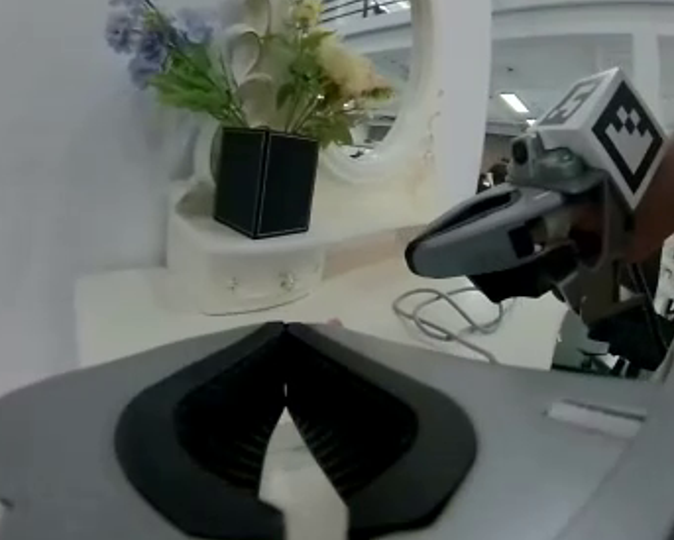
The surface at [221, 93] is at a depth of 10 in.
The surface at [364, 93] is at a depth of 14 in.
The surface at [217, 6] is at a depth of 11 in.
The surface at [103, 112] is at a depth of 10 in.
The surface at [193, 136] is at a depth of 14 in.
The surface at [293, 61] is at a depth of 12 in.
